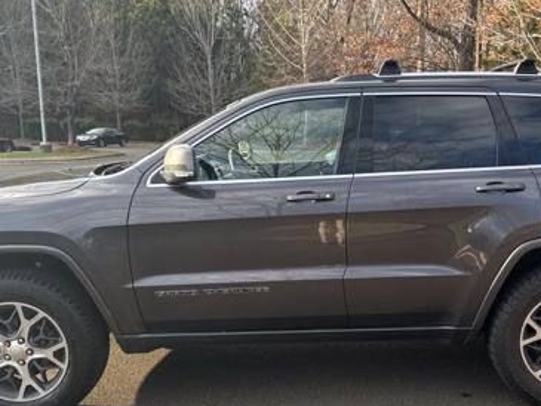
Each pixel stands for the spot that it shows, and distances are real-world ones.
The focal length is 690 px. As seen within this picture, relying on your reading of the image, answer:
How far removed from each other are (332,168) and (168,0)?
5069 centimetres

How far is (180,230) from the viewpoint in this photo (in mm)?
3837

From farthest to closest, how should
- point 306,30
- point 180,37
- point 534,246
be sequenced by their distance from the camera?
point 180,37
point 306,30
point 534,246

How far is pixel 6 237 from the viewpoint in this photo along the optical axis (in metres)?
3.91

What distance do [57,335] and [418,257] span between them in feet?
6.86

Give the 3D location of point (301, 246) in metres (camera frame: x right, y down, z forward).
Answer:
(0.17, 0.24, 3.79)

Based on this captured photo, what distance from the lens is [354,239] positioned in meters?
3.77

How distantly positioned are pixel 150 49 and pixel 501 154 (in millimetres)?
50058

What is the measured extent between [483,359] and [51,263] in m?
2.90

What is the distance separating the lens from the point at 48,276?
159 inches

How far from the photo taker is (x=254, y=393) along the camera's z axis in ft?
14.0

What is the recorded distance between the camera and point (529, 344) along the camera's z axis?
3764 millimetres

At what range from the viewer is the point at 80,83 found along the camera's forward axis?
46.9 metres

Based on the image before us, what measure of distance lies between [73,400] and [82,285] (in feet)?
2.18

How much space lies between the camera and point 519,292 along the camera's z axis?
146 inches

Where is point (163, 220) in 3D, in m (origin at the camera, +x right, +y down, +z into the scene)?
(-0.57, 0.10, 3.84)

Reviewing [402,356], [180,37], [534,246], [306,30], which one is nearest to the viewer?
[534,246]

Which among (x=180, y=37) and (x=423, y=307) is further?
(x=180, y=37)

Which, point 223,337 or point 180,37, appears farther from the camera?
point 180,37

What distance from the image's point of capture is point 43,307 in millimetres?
3929

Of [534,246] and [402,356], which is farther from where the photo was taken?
[402,356]

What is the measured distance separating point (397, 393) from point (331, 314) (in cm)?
76

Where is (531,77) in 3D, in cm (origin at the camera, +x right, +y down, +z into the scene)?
(154, -74, 401)
